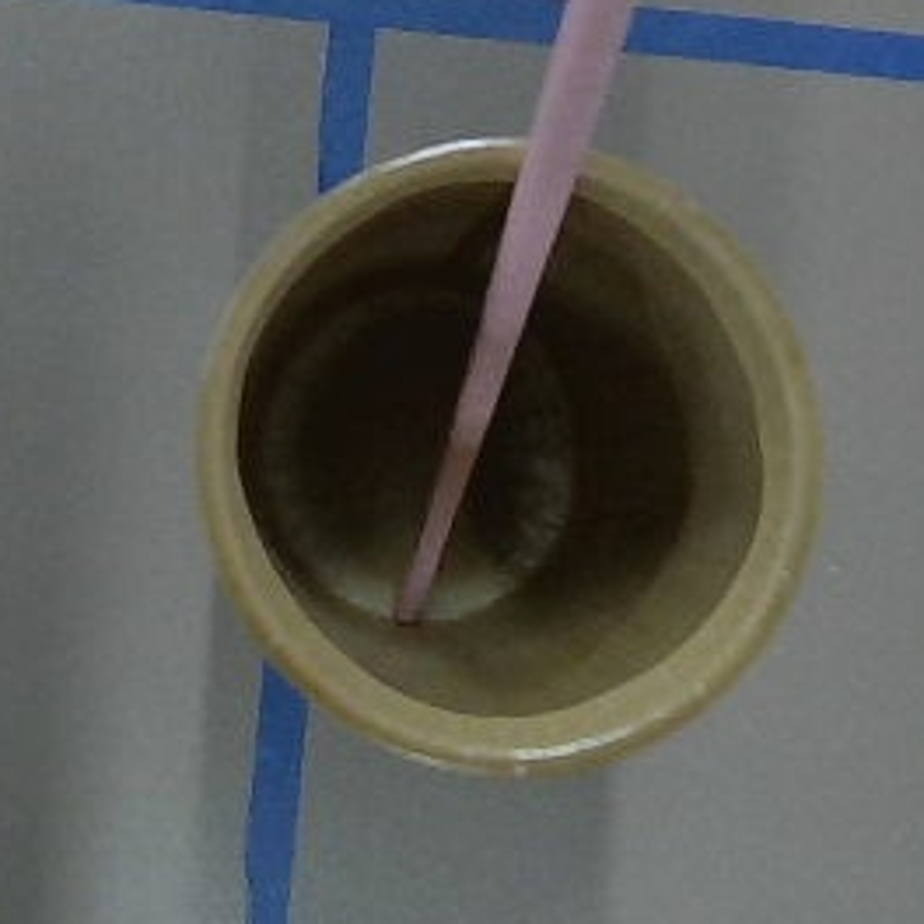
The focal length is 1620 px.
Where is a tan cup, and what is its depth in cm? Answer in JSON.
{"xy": [635, 530], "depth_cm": 27.9}
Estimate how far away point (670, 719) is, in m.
0.205
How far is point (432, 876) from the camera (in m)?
0.334
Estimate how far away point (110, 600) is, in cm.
33.5
